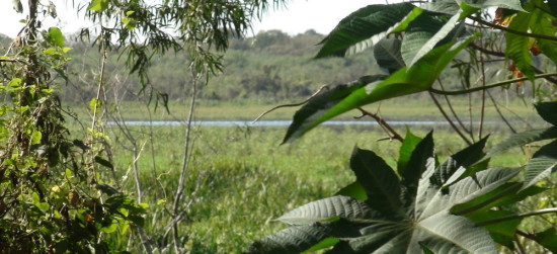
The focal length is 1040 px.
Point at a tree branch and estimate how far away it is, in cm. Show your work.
Pixel: (382, 123)
Edges: (359, 107), (402, 140)
Size in pixels = sqrt((402 - 359)^2 + (140 - 107)^2) = 54 px
Real size ≈ 10.9 cm
Depth = focal length * real size / size in pixels = 1040 * 10.9 / 54 = 209.9 cm
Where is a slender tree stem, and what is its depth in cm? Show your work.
Pixel: (483, 93)
Edges: (480, 139), (482, 35)
Size in pixels = sqrt((482 - 480)^2 + (139 - 35)^2) = 104 px
Real size ≈ 23.7 cm
Depth = focal length * real size / size in pixels = 1040 * 23.7 / 104 = 237.0 cm
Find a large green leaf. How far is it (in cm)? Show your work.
Pixel: (375, 89)
Edges: (286, 136), (474, 36)
Size in pixels = sqrt((474 - 286)^2 + (136 - 36)^2) = 213 px
Real size ≈ 26.4 cm
Depth = focal length * real size / size in pixels = 1040 * 26.4 / 213 = 128.9 cm
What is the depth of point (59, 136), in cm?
257.4
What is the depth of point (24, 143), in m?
2.505
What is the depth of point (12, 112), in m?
2.563
